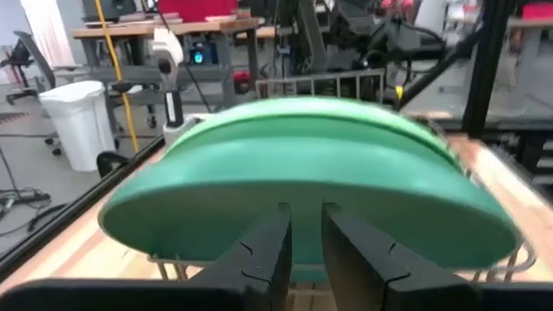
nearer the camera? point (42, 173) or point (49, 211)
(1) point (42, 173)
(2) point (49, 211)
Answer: 2
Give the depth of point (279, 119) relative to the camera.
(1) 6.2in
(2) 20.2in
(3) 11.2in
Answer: 1
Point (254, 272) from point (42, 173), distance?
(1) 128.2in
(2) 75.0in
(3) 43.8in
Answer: 1
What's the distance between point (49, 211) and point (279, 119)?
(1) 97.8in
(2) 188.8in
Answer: 1
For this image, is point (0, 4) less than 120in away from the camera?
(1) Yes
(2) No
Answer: 2
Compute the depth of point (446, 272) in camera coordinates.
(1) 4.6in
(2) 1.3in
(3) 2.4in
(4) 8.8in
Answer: 3
